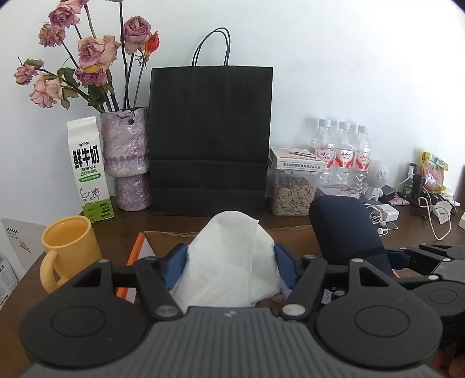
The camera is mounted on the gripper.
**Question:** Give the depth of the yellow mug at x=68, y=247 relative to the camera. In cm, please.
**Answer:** 23.8 centimetres.

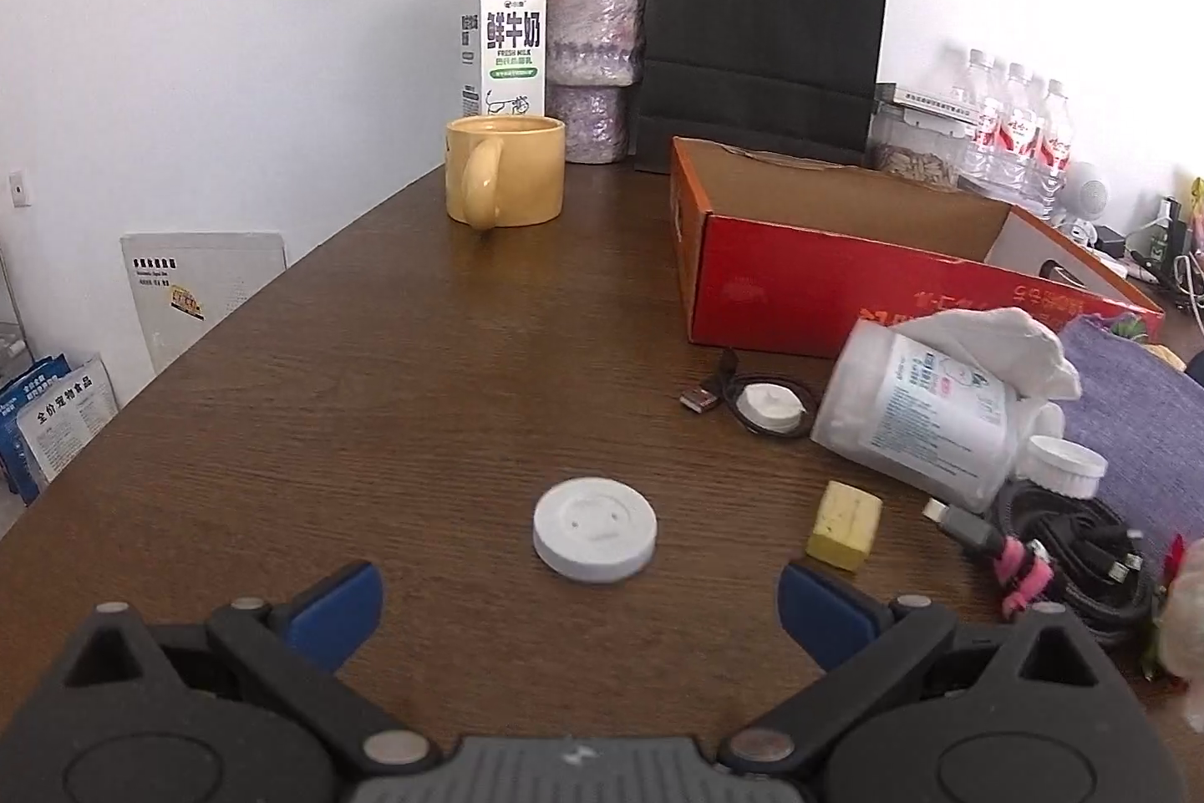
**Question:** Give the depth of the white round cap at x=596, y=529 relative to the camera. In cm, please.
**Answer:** 20.0 centimetres.

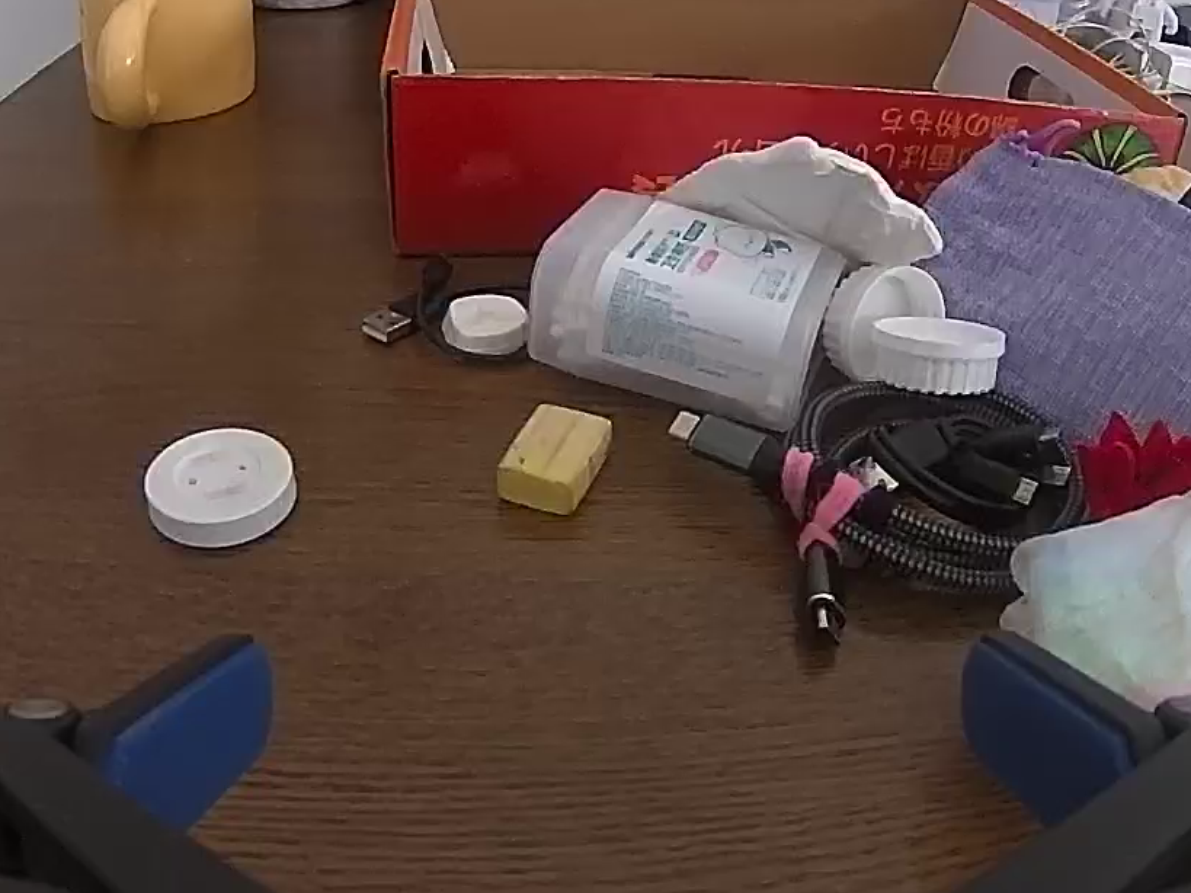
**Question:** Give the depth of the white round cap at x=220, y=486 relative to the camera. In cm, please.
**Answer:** 26.6 centimetres.

